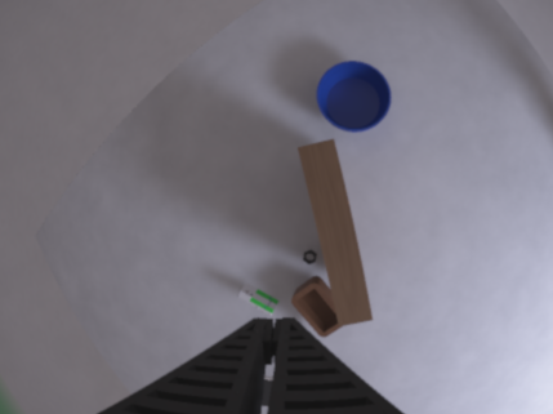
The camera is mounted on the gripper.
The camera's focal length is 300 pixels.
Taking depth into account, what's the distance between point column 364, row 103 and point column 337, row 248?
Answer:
24.7 cm
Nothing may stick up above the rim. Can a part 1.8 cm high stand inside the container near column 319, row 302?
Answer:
Yep
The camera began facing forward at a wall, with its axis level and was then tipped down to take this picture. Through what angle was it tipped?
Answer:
77°
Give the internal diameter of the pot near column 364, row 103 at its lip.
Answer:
9.8 cm
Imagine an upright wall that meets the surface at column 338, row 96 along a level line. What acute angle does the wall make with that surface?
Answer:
90°
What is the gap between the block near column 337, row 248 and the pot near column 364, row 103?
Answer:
3.2 cm
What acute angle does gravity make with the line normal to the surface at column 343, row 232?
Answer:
0°
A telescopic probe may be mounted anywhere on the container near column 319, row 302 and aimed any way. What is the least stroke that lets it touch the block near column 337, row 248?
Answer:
2.3 cm
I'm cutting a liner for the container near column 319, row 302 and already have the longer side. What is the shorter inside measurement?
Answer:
3.5 cm
